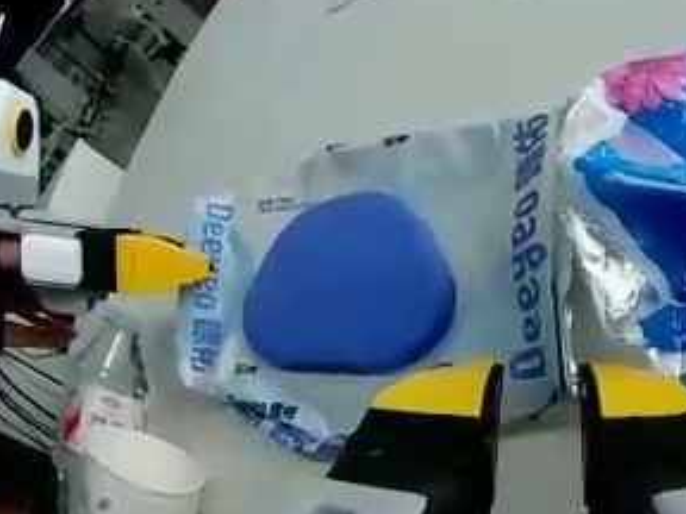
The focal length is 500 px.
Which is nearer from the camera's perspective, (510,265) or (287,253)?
(510,265)

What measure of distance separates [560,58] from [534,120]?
47 millimetres

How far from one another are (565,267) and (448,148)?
8.6 centimetres

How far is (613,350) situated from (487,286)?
0.052 metres

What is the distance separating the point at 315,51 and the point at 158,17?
416.0 centimetres

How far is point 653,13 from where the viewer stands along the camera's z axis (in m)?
0.152

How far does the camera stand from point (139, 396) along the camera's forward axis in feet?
1.130

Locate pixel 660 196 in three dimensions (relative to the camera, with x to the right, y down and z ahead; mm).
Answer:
(75, -13, 102)

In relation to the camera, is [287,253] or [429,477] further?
[287,253]

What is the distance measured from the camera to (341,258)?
0.209 meters

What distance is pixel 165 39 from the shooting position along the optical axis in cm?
401.3

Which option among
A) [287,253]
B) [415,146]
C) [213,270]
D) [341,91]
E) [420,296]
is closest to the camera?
[420,296]

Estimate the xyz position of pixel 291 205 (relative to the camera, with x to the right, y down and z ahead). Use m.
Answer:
(-0.026, -0.025, 0.255)

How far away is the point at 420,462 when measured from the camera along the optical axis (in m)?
0.079

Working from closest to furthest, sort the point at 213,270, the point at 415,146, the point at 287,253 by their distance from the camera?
the point at 415,146, the point at 287,253, the point at 213,270

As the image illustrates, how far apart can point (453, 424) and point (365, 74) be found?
0.246 meters

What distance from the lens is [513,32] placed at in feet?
0.687

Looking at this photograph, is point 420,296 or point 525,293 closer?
point 525,293

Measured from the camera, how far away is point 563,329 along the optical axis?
0.383 feet

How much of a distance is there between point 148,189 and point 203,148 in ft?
0.442

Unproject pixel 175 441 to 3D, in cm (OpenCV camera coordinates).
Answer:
(-11.4, 11.7, 29.2)

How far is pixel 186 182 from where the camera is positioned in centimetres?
45.0

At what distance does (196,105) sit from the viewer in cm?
55.3
